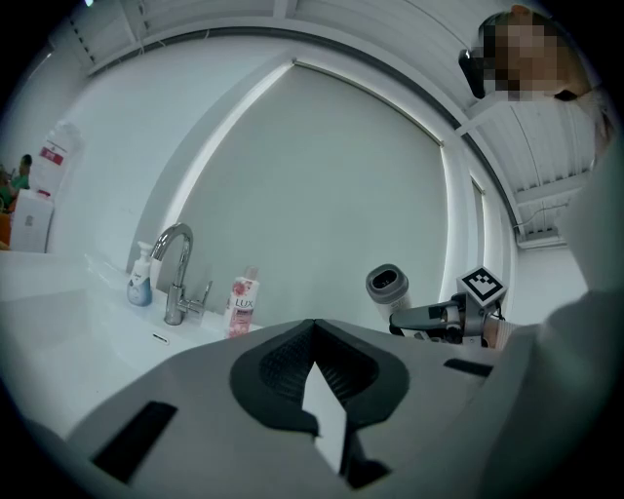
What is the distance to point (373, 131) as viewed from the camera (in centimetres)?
76.1

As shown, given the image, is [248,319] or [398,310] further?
[248,319]

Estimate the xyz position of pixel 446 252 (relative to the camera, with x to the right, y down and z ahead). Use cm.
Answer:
(95.2, 2.2, 83.3)

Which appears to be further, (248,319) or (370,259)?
(370,259)

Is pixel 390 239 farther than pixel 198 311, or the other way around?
pixel 390 239

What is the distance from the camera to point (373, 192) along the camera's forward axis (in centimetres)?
69.7

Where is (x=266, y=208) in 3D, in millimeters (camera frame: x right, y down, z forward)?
(-180, -166, 559)

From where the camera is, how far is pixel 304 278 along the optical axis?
22.47 inches

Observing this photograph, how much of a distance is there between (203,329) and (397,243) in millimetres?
874

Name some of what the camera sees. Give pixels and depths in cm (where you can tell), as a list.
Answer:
- dryer [387,285]: 21.3 cm
- small soap dispenser [140,277]

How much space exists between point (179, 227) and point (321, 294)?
51.3 centimetres

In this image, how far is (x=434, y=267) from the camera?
781mm

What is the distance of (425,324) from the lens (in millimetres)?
166

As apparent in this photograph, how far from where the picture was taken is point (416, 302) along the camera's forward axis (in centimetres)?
71.8

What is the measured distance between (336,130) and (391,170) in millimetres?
393

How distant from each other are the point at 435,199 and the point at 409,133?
591mm

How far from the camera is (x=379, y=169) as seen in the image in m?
0.728

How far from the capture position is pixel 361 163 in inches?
27.47
